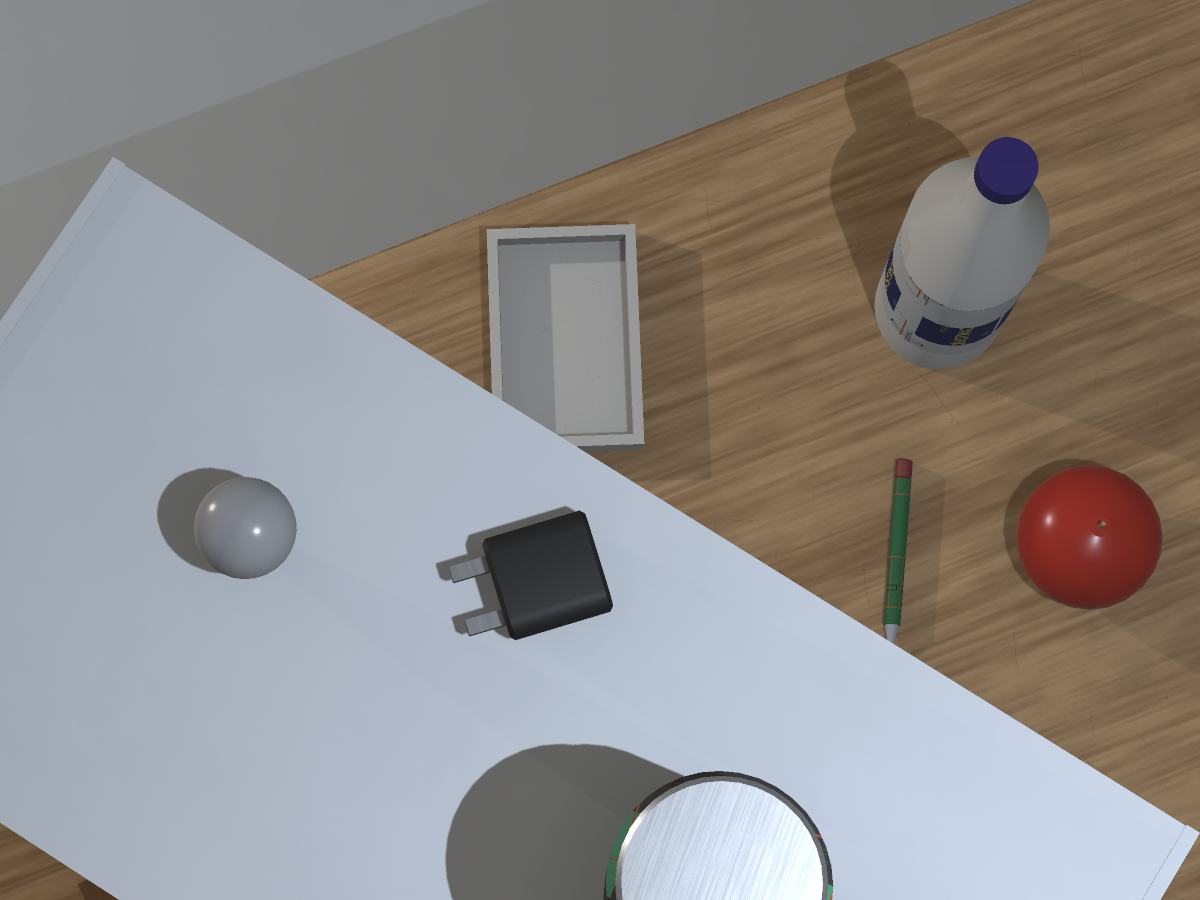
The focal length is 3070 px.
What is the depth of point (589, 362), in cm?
180.8
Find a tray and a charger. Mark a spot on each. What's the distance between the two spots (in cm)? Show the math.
Tray: at (568, 331), depth ≈ 181.2 cm
Charger: at (540, 577), depth ≈ 119.9 cm
Offset in the image plane ≈ 12.0 cm
Depth offset = 181.2 − 119.9 = 61.3 cm
Distance = √(offset in the image plane² + depth offset²) = √(12.0² + 61.3²) = 62.5 cm
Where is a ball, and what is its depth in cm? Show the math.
Position in the image: (245, 528)
Edge pixels: (209, 492), (281, 563)
Span in pixels = √((281 − 209)² + (563 − 492)²) = 101 px
Real span ≈ 3.9 cm
Distance from the camera = focal length × real span ÷ span in pixels = 3070 × 3.9 ÷ 101 = 118.5 cm
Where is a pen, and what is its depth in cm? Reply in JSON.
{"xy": [897, 548], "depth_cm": 178.2}
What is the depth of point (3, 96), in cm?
276.9
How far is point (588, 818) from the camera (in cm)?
120.0
